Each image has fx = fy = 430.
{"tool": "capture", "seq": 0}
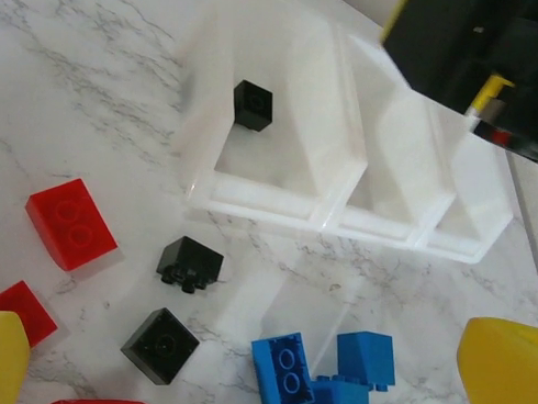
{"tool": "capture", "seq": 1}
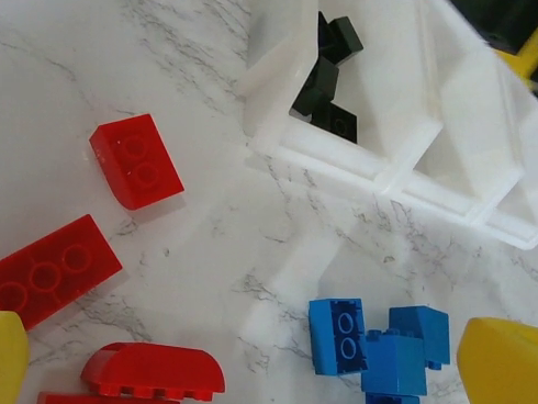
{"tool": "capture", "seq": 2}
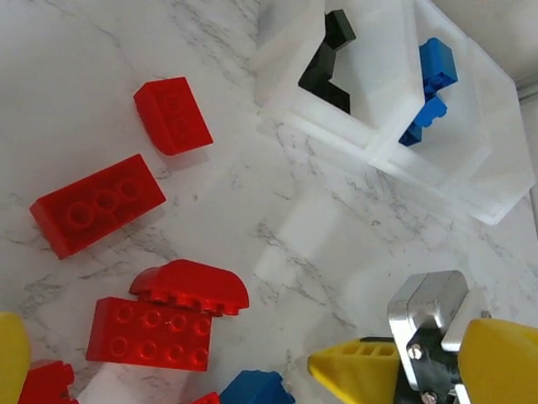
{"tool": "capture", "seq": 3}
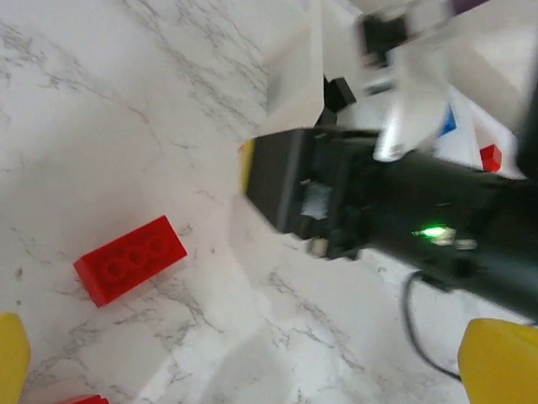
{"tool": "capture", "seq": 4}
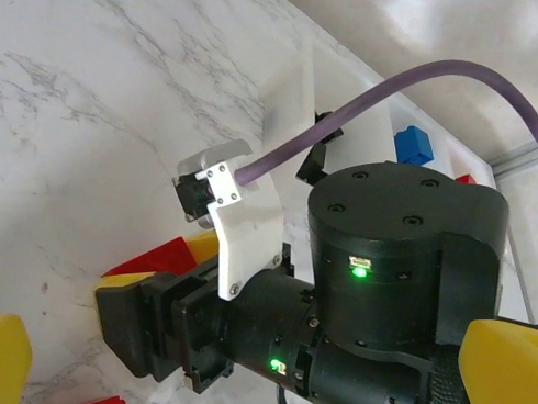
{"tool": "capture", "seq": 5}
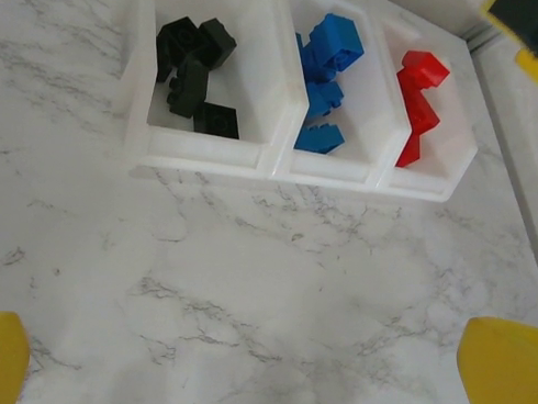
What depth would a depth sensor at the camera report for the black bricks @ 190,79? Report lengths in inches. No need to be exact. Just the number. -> 13
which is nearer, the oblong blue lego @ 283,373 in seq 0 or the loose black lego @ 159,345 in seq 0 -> loose black lego
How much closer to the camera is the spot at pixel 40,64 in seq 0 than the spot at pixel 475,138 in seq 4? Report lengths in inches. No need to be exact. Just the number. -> 24
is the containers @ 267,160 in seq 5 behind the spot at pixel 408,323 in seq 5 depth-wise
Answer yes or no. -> No.
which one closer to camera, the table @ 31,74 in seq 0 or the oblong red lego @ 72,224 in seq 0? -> oblong red lego
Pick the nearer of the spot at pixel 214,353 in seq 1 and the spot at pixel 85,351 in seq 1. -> spot at pixel 85,351 in seq 1
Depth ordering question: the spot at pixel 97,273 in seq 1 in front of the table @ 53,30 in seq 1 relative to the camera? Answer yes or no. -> Yes.
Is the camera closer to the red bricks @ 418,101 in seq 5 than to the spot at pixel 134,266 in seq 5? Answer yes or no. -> No.
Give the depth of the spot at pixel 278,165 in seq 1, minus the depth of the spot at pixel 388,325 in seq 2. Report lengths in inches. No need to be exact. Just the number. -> -3
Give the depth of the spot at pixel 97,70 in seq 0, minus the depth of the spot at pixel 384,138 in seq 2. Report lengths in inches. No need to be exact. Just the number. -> -3
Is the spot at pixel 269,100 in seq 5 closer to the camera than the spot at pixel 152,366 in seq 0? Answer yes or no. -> No.
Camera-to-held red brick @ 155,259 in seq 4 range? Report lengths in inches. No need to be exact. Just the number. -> 12
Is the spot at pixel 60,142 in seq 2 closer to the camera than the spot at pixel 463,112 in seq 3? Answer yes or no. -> Yes.
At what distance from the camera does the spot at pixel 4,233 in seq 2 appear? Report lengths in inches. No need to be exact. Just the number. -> 8
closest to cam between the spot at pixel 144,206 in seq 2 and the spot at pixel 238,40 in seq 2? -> spot at pixel 144,206 in seq 2
